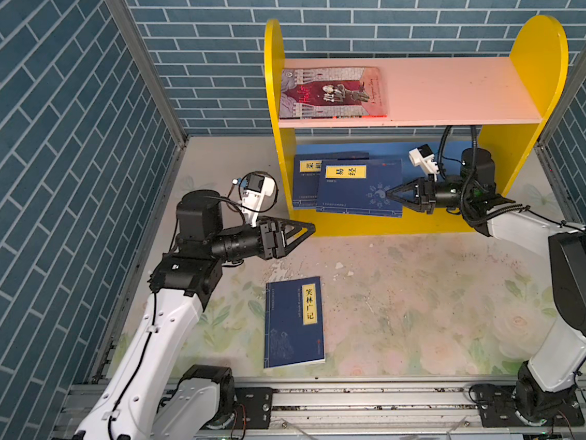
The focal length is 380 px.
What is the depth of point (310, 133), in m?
1.293
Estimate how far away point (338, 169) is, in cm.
87.3
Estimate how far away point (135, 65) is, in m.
1.047
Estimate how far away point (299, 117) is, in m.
0.698
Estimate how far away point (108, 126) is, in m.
0.921
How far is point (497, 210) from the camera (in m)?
0.689
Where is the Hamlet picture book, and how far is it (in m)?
(318, 93), 0.738 m
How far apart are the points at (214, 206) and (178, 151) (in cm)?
79.6
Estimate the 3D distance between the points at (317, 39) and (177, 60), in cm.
40.5
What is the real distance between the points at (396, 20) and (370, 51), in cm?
10.8
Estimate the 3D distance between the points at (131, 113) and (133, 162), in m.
0.131
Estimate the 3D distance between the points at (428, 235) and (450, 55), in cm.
50.4
